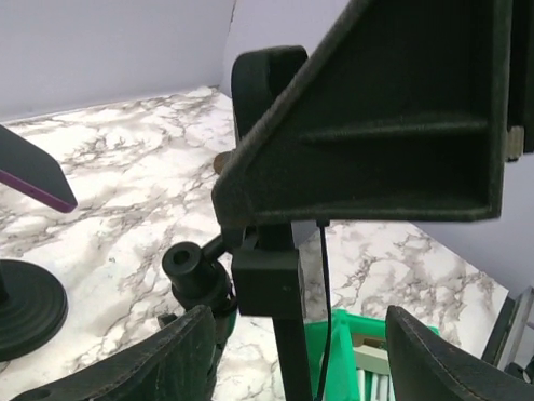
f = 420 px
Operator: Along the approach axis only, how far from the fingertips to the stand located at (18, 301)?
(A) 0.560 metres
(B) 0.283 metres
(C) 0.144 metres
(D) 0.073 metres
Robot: (C)
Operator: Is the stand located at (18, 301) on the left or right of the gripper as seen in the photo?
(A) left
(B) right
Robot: (A)
